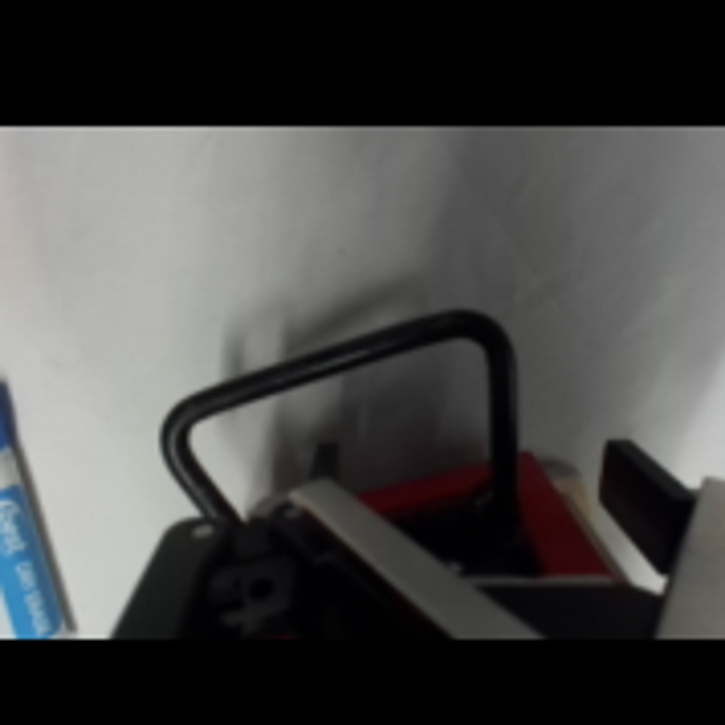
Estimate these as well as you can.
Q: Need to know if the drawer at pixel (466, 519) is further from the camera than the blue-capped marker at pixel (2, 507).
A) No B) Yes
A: A) No
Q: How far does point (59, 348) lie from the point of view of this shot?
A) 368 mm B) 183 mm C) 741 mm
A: B) 183 mm
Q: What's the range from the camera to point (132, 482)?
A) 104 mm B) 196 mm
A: B) 196 mm
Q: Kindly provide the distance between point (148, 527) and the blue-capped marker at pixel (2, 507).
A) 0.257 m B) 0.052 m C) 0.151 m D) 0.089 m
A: B) 0.052 m
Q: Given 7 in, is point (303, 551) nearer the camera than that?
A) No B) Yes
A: B) Yes
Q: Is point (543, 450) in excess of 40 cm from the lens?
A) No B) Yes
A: A) No
